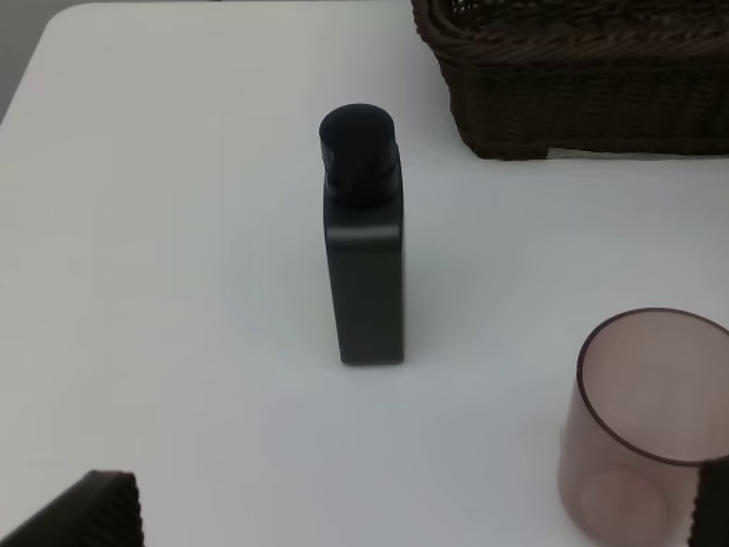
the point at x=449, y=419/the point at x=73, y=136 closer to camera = point at x=449, y=419
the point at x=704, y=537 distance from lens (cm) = 11.5
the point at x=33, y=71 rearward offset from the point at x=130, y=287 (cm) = 12.8
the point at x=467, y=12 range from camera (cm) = 61.3
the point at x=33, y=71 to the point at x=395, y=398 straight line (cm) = 36.2
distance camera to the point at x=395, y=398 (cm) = 42.4
